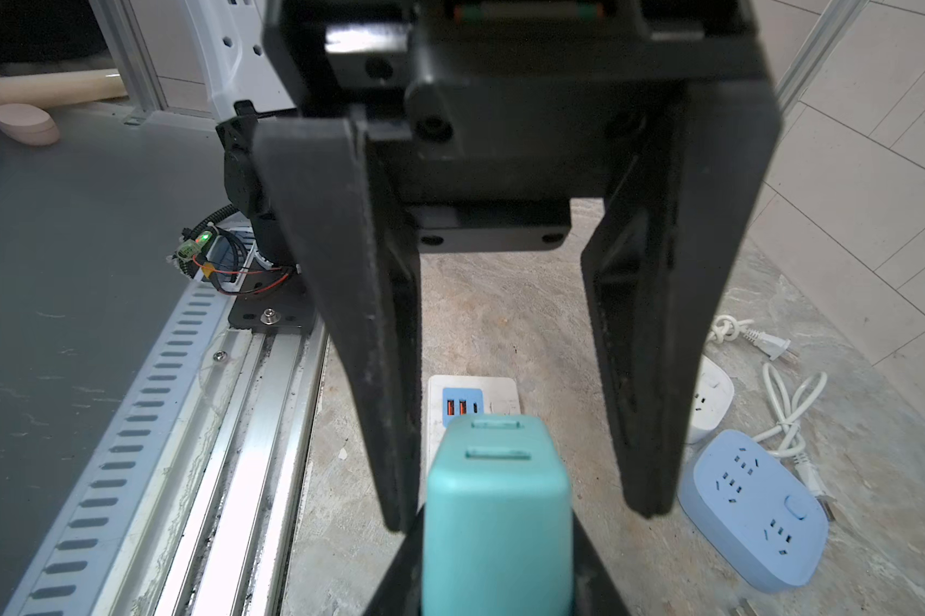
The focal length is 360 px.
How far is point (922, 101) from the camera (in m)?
0.500
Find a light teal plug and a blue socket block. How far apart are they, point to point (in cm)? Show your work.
Light teal plug: pixel (496, 535), depth ≈ 5.9 cm
Blue socket block: pixel (750, 506), depth ≈ 29.6 cm
Gap in the image plane ≈ 23.9 cm
Depth gap = 29.6 - 5.9 = 23.7 cm
Distance = sqrt(gap in the image plane^2 + depth gap^2) = sqrt(23.9^2 + 23.7^2) = 33.7 cm
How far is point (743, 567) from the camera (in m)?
0.279
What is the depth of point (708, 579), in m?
0.282
